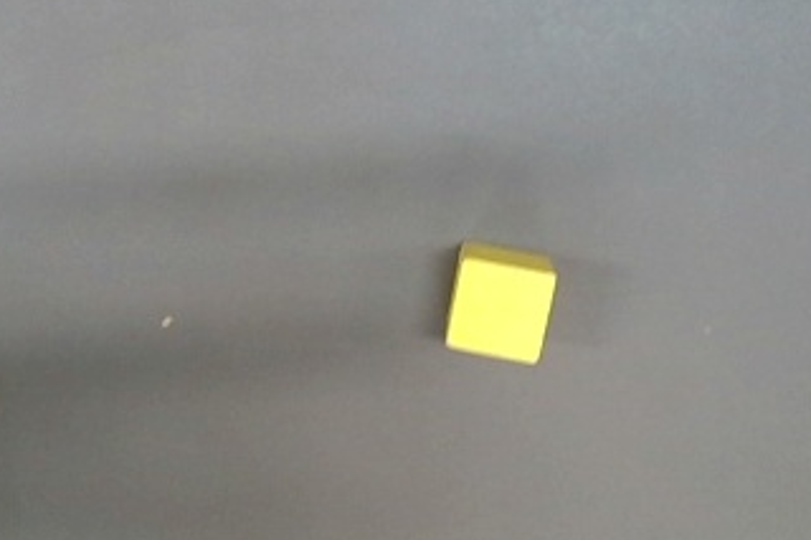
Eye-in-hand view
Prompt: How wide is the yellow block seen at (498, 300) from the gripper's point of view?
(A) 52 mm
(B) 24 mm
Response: A

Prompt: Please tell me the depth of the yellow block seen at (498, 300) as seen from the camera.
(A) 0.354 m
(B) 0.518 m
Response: B

